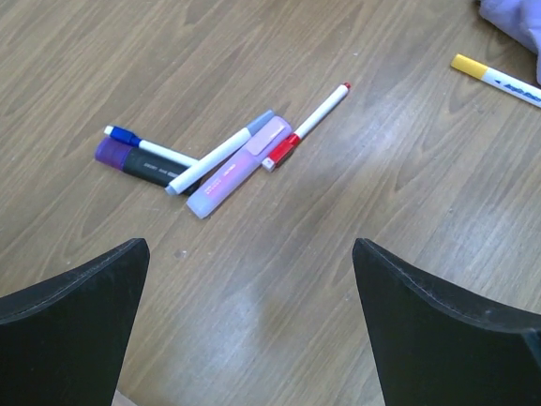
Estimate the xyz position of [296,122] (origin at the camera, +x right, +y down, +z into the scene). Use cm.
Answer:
(2.5, -7.7, 35.1)

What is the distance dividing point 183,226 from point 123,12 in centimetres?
26.4

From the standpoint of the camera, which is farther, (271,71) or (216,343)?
(271,71)

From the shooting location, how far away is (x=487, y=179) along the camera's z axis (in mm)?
317

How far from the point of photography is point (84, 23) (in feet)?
1.354

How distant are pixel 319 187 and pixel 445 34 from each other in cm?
19.9

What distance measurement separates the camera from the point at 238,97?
0.365 meters

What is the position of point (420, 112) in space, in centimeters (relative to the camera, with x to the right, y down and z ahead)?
(13.9, -8.4, 34.0)

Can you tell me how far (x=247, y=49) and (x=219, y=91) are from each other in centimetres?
5.5

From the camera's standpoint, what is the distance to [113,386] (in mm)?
118

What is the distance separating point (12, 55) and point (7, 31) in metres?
0.037

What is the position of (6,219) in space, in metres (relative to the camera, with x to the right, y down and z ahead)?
(-0.265, 0.017, 0.360)

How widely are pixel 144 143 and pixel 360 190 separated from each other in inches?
8.19

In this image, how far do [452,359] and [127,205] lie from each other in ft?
1.074

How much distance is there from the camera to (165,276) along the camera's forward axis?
1.075 feet

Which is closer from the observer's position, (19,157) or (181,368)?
(181,368)

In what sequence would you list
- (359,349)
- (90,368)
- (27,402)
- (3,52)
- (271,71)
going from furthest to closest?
1. (3,52)
2. (271,71)
3. (359,349)
4. (90,368)
5. (27,402)

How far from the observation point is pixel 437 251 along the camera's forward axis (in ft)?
1.006

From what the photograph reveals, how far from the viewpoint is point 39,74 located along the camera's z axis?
402 mm

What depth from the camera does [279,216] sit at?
0.330 metres

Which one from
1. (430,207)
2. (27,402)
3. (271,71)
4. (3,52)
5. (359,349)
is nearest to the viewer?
(27,402)

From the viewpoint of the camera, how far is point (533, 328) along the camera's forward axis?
2.39 inches

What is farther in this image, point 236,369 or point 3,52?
point 3,52
